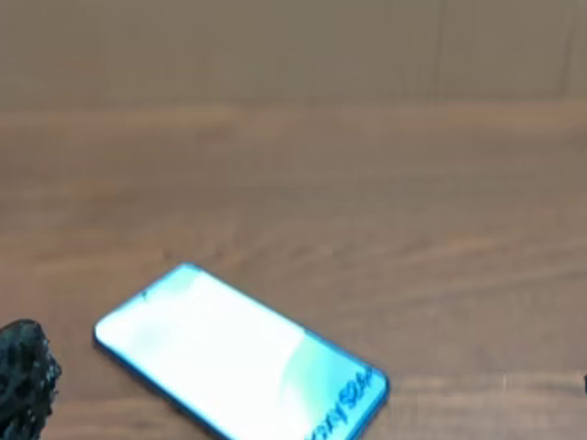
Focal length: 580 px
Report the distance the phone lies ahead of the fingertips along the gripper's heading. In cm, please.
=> approximately 13.7 cm
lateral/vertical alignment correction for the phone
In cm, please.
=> left by 3.1 cm, down by 16.3 cm
